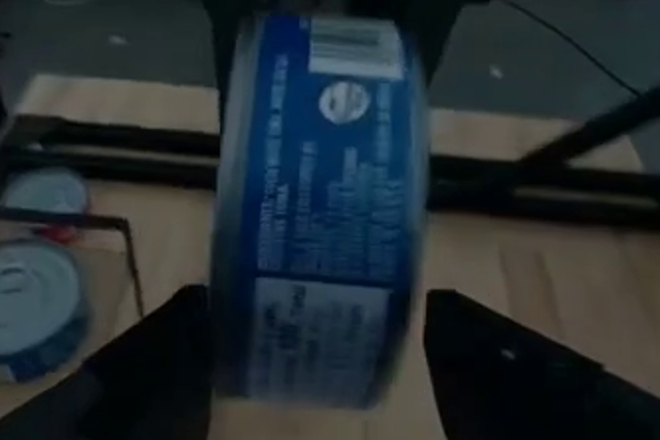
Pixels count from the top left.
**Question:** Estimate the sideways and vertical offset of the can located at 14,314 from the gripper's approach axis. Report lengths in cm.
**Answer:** left by 15.9 / down by 12.5

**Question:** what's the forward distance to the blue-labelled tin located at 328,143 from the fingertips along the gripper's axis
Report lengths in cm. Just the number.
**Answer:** 0.6

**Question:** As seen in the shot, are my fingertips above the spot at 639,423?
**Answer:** yes

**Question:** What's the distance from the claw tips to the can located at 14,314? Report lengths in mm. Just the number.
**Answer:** 305

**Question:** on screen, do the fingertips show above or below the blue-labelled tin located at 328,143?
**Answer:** below

